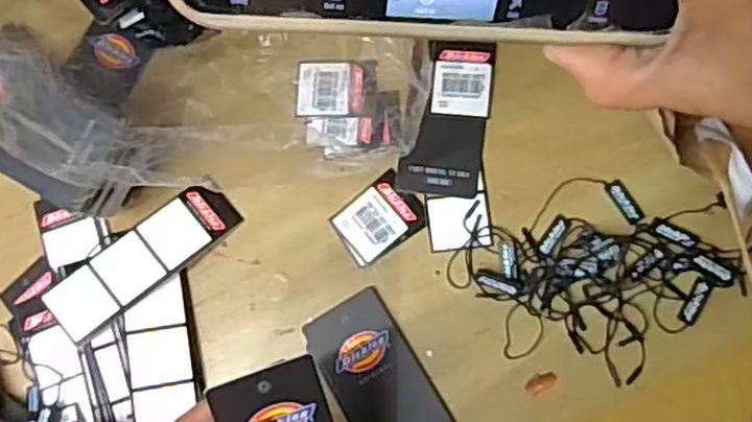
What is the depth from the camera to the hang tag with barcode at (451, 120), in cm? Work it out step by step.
Edges: (457, 41), (435, 195)
Actual size across the view ≈ 9.5 cm
Size in the image = √((457 - 435)² + (195 - 41)²) = 156 px
Focal length ≈ 730 px
Distance = focal length × actual size / size in the image = 730 × 9.5 / 156 = 44.5 cm
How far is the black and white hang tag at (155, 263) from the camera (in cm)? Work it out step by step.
Edges: (57, 321), (226, 195)
Actual size across the view ≈ 12.6 cm
Size in the image = √((226 - 57)² + (321 - 195)²) = 211 px
Distance = focal length × actual size / size in the image = 730 × 12.6 / 211 = 43.6 cm
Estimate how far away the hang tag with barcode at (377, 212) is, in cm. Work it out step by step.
Edges: (343, 244), (415, 195)
Actual size across the view ≈ 5.3 cm
Size in the image = √((415 - 343)² + (244 - 195)²) = 87 px
Distance = focal length × actual size / size in the image = 730 × 5.3 / 87 = 44.5 cm
